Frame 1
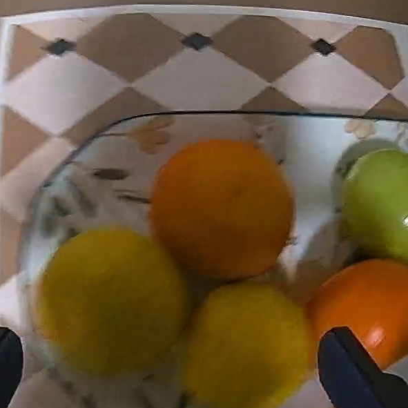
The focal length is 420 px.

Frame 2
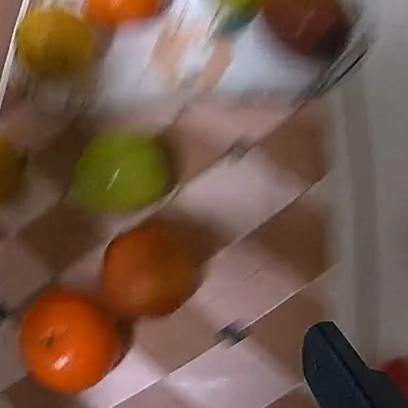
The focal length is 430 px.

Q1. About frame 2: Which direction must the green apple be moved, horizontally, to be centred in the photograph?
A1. Right

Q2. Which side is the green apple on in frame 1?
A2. Right

